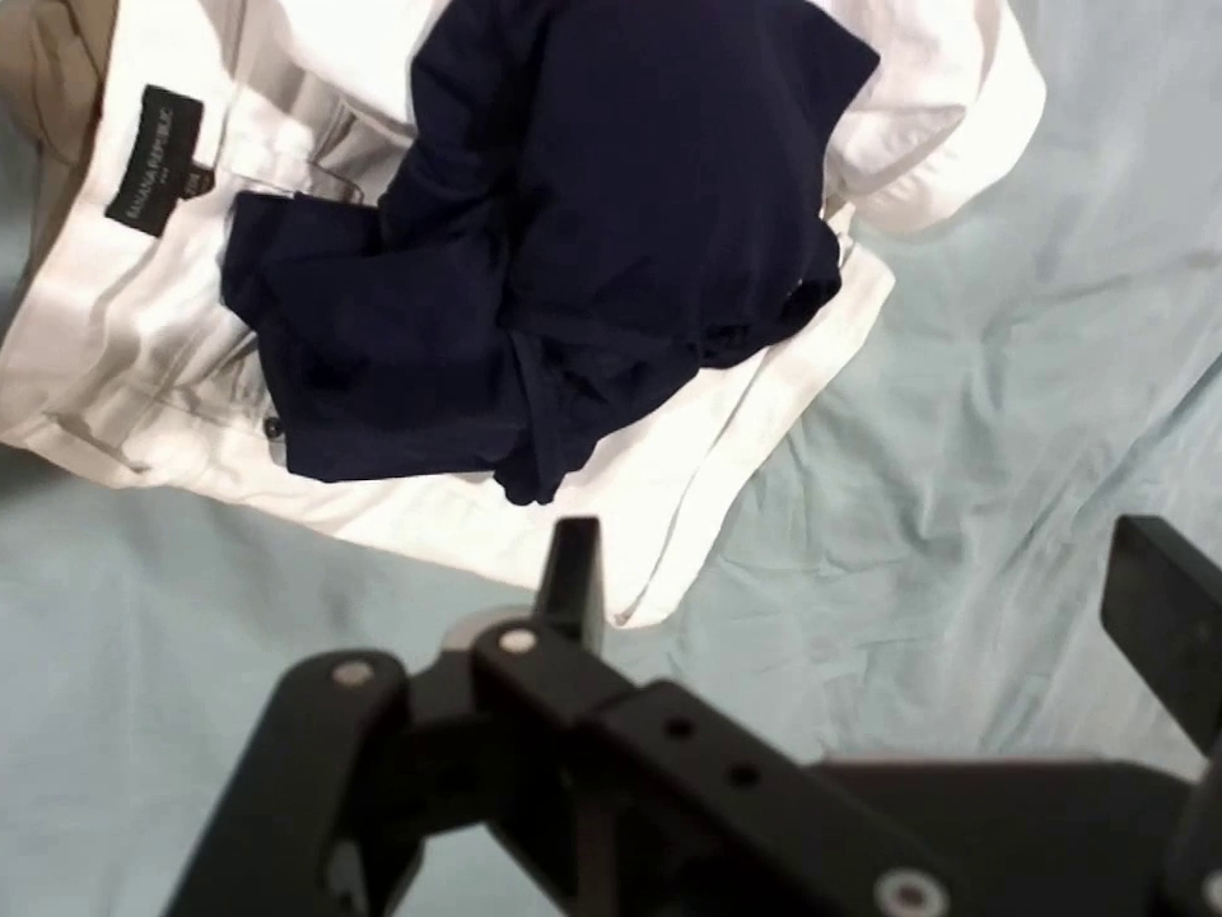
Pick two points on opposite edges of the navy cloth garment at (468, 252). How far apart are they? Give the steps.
Physical size ≈ 25.9 cm
Endpoints: (225, 252), (838, 252)
Size in pixels = 838 - 225 = 613 px
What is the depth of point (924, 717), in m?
0.79
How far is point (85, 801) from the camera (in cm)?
52.7
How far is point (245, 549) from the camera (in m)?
0.50
